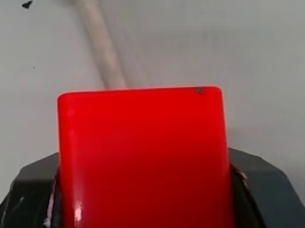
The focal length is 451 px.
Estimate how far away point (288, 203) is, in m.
0.069
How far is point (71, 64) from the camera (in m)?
0.109
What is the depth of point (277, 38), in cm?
10.6
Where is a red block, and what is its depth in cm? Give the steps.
Pixel: (146, 175)
Edges: (61, 179), (228, 171)
Size in pixels = sqrt((228 - 61)^2 + (179 - 171)^2) = 167 px
True size ≈ 2.8 cm
Distance = focal length * true size / size in pixels = 451 * 2.8 / 167 = 7.6 cm
